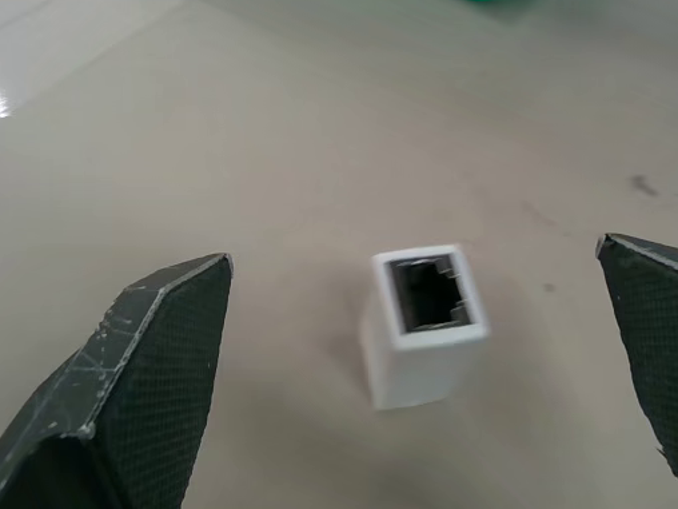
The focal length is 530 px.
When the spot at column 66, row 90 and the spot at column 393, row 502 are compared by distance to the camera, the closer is the spot at column 393, row 502.
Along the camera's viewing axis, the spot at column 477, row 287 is 0.12m out.
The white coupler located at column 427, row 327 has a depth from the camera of 0.10m.
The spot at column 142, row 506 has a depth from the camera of 0.07m.
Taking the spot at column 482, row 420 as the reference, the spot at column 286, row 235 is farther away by 0.03m.
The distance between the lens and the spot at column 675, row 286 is 0.07m.
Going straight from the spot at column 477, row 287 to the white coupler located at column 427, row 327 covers 0.03m.
